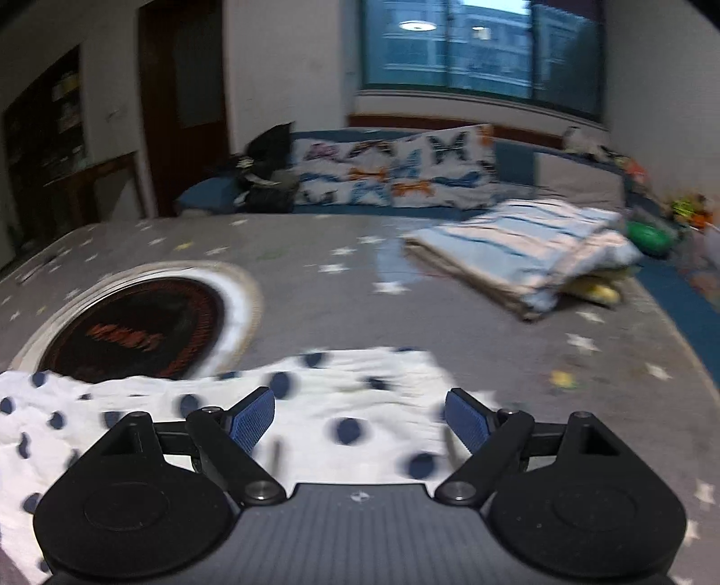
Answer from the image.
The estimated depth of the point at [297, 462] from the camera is 0.17 meters.
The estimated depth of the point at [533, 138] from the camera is 1.81 meters.
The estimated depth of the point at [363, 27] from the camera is 2.00 meters.
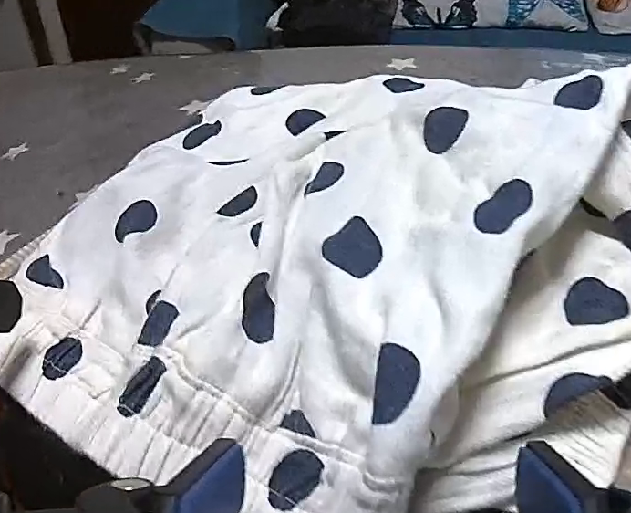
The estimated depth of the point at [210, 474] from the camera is 0.11 meters.
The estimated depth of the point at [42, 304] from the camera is 0.27 meters.
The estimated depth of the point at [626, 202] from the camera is 0.20 meters.
